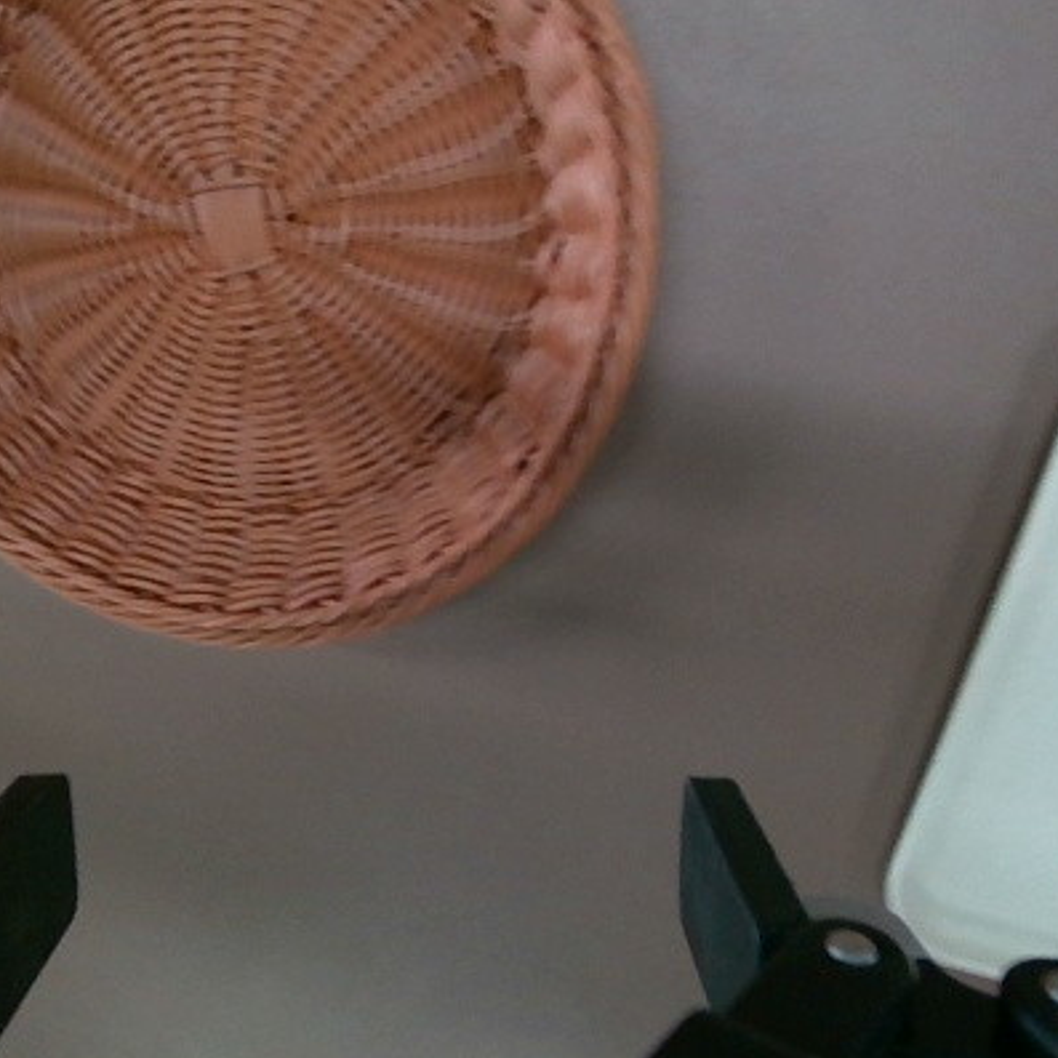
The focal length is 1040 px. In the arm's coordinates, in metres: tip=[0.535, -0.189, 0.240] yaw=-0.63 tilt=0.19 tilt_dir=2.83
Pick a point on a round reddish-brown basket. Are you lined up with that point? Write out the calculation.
Round reddish-brown basket: pixel (233, 139)
Going straight down, the gripper lands at: (518, 503)
Offset right in the image ≈ -0.110 m
Offset up in the image ≈ 0.118 m
Image right, in the arm's axes = (cos(yaw), sin(yaw)) = (cos(-0.63), sin(-0.63)) = (0.808, -0.589)
Image up, in the arm's axes = (-sin(yaw), cos(yaw)) = (0.589, 0.808)
Move = offset right · image right + offset up · image up = -0.110 · (0.808, -0.589) + 0.118 · (0.589, 0.808) = (-0.019, 0.160) m
Target = tip + move = (0.535, -0.189) + (-0.019, 0.160) = (0.516, -0.029) m
Length of the move = √((-0.019)² + 0.160²) = 0.161 m
Lined up (within 0.02 m)? 0.161 ≥ 0.02, so no
